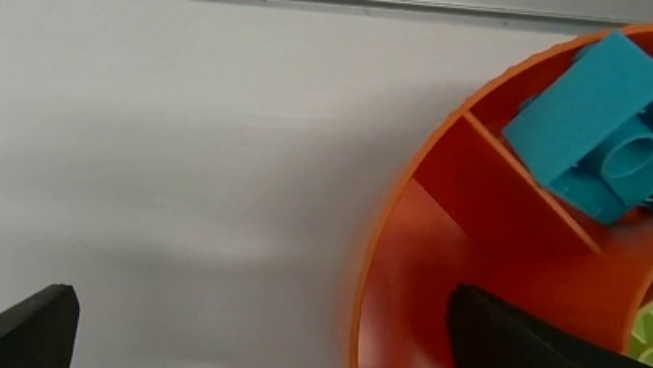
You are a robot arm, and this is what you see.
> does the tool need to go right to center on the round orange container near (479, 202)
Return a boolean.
true
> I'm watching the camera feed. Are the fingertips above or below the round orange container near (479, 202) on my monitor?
below
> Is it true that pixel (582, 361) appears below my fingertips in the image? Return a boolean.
true
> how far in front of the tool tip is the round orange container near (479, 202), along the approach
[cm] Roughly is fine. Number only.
3
